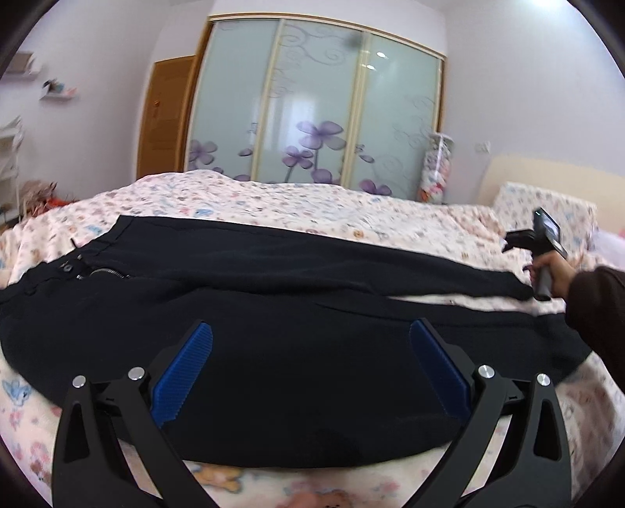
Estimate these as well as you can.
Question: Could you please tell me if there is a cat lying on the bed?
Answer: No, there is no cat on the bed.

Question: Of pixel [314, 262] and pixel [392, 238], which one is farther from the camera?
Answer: pixel [392, 238]

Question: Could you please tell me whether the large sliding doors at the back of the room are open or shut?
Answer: The large sliding doors are shut.

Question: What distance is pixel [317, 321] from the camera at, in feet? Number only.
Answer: 0.8

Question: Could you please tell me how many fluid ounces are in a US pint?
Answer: There are 16 US fluid ounces in a US pint.

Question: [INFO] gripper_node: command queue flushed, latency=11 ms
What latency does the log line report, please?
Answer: 11 ms

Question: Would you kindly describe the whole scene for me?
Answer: This is a bedroom with pale walls, seen from just above a bed with a floral cover. A black garment is spread across the bed, and a hand at the right holds a dark handheld device. Behind the bed is a wardrobe with frosted panels decorated with purple flowers.

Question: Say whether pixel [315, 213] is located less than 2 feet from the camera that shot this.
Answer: no

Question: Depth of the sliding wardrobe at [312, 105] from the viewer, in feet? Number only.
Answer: 6.2

